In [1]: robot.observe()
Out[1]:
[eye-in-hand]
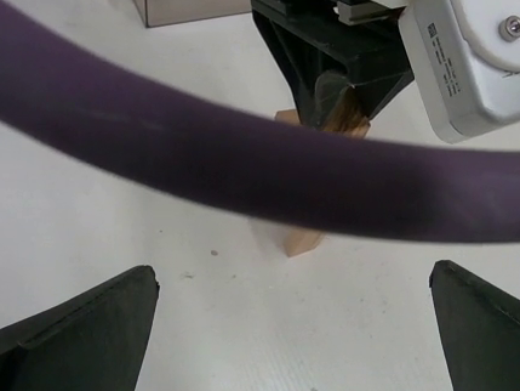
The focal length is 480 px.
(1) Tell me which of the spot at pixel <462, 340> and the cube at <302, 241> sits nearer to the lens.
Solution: the spot at pixel <462, 340>
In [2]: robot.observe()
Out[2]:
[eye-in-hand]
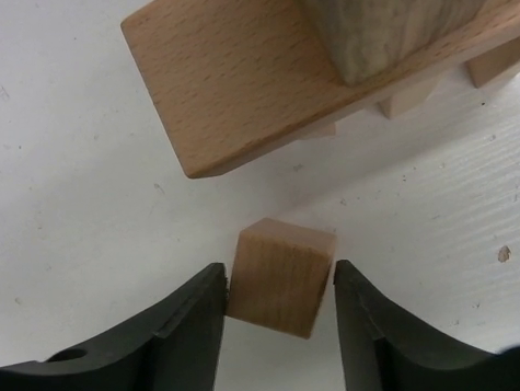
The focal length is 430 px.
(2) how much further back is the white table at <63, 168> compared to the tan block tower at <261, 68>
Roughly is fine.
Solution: About 119 millimetres.
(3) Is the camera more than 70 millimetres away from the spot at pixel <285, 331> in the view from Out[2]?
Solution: Yes
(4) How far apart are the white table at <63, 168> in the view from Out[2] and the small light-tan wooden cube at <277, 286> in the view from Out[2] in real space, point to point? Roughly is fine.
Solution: Best guess: 108 millimetres.
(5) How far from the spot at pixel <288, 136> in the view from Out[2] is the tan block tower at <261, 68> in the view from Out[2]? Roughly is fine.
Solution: Just about 11 millimetres.
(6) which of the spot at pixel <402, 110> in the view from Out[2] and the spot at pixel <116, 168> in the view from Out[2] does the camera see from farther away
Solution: Looks like the spot at pixel <116, 168> in the view from Out[2].
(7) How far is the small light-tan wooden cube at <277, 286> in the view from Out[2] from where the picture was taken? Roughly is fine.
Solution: I'd estimate 140 millimetres.
